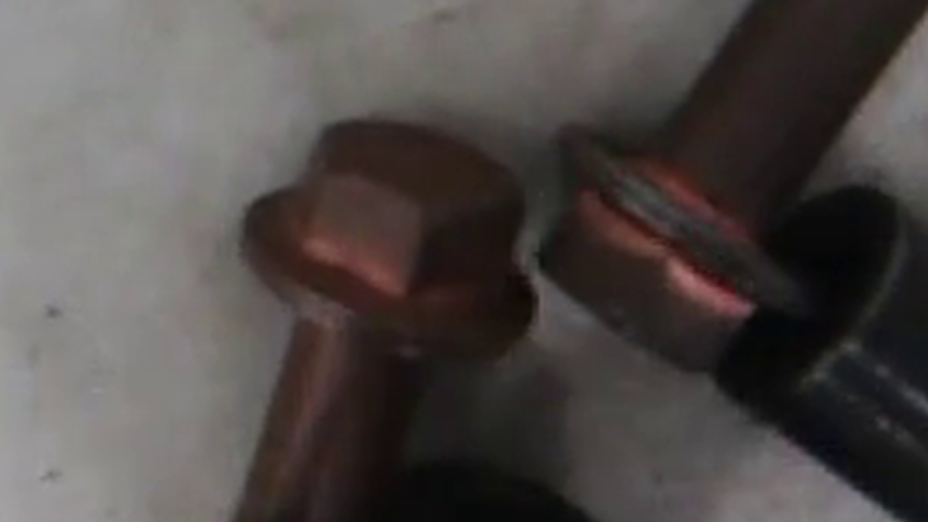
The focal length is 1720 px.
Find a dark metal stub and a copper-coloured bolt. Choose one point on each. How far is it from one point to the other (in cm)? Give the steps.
Dark metal stub: pixel (926, 383), depth: about 11.5 cm
Copper-coloured bolt: pixel (386, 243), depth: about 10.7 cm
Difference across the image: about 3.7 cm
Depth difference = 11.5 - 10.7 = 0.8 cm
Distance = sqrt(difference across the image^2 + depth difference^2) = sqrt(3.7^2 + 0.8^2) = 3.8 cm
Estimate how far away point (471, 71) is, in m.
0.121
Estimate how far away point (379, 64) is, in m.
0.121
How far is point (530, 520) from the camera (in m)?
0.125
